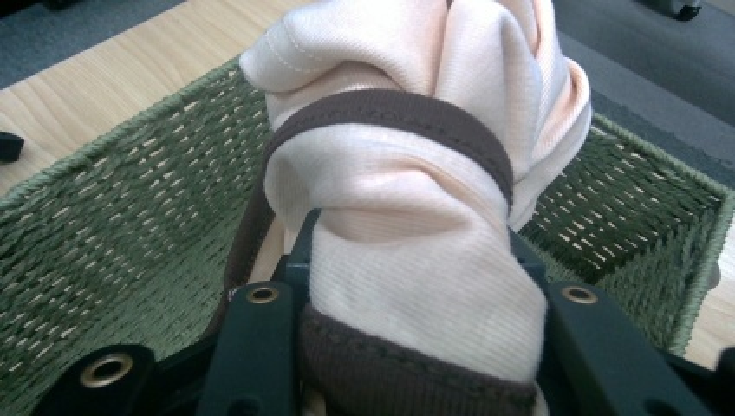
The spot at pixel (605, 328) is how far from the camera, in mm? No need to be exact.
Maybe 62 mm.

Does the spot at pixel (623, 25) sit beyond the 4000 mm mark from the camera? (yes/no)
No

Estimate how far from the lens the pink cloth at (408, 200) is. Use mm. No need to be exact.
Around 65 mm.

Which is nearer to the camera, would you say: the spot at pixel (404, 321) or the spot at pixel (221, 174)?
Pretty sure it's the spot at pixel (404, 321).

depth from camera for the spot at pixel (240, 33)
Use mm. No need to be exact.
Depth: 389 mm.

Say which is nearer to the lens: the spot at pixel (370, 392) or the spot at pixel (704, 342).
The spot at pixel (370, 392), it seems.

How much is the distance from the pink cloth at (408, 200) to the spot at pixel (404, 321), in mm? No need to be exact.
About 20 mm, straight-line.

